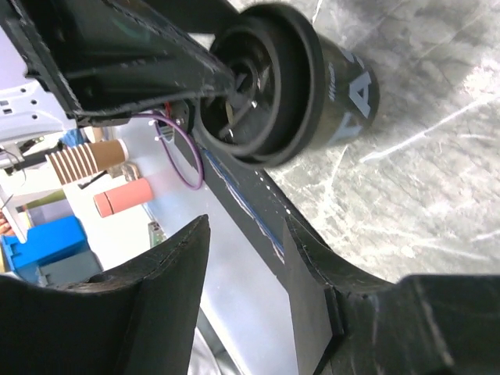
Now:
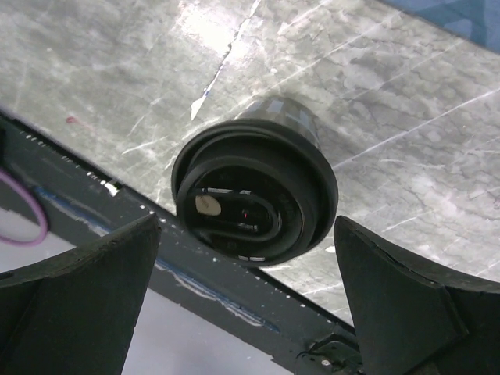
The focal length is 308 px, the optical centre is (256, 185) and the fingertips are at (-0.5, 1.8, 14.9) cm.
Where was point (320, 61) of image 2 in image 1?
[384, 20]
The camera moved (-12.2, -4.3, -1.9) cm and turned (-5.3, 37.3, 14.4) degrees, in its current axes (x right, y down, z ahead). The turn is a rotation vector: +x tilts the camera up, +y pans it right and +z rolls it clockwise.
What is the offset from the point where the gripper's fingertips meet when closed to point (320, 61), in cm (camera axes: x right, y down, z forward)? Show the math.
Match in image 1: (384, 20)
Lens distortion: small
Without the rotation = (384, 20) rotated by (5.3, -37.3, -14.4) degrees = (126, -20)
Parallax in x = 126 − 320 = -194 px
Pixels from centre = 126 − 256 = -130 px
Depth = (focal length × move right − pixels from centre × move ahead) / parallax = (308 × (-12.2) − (-130) × (-1.9)) / (-194) = (-3757.6 − 247) / (-194) = -4004.6 / (-194) = 20.6 cm
Right of the camera = (x − centre x) × depth / focal length = (320 − 256) × 20.6 / 308 = 4.3 cm
Down from the camera = (y − centre y) × depth / focal length = (61 − 185) × 20.6 / 308 = -8.3 cm
From the fingertips = (right, down, depth) − fingertips = (4.3, -8.3, 20.6) − (-0.5, 1.8, 14.9) = (4.8, -10.1, 5.7) cm
Between the fingers? no
